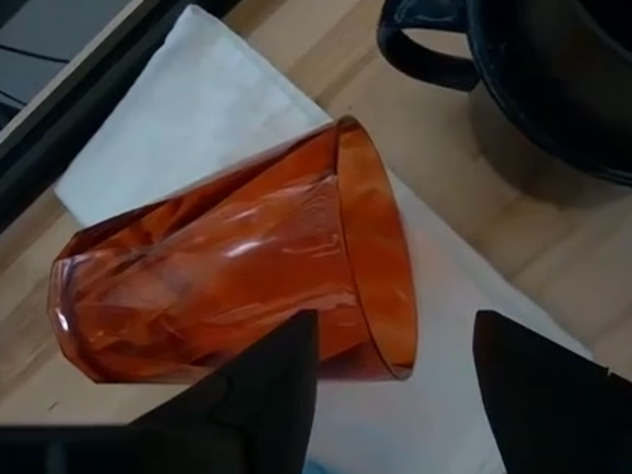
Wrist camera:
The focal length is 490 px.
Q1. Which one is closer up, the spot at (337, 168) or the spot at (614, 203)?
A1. The spot at (337, 168)

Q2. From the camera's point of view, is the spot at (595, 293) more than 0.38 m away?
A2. No

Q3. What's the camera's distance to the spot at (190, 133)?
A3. 0.234 m

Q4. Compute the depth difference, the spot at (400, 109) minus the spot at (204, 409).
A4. 0.156 m

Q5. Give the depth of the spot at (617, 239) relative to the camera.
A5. 0.193 m

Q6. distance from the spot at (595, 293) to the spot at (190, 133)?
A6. 0.193 m

